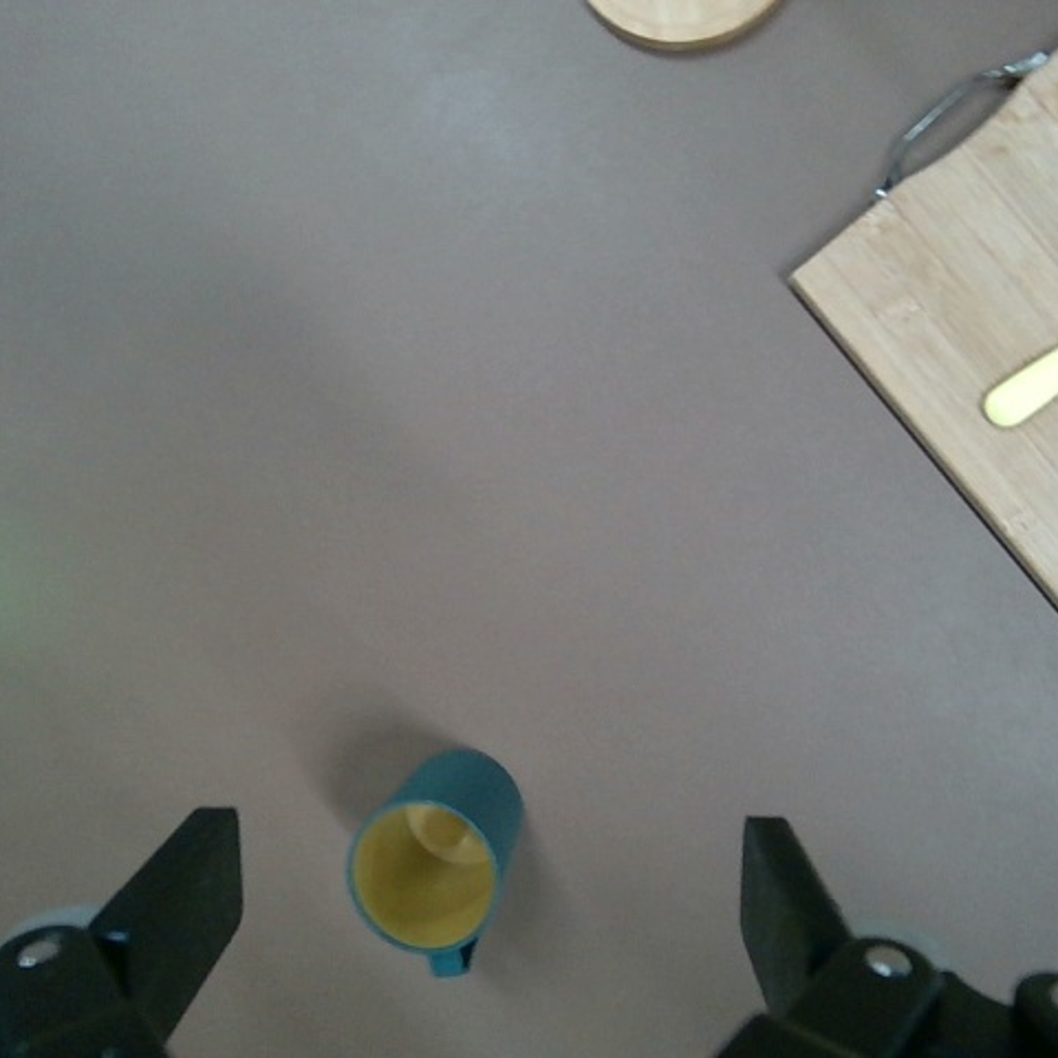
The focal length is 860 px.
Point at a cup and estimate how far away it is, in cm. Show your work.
Location: (430, 873)
Edges: (391, 944), (485, 755)
Span in the image = sqrt((485 - 391)**2 + (944 - 755)**2) = 211 px
True span ~ 11.9 cm
Distance = focal length * true span / span in the image = 860 * 11.9 / 211 = 48.5 cm
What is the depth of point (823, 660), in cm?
50.4
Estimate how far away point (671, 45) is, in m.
0.487
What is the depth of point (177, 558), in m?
0.552
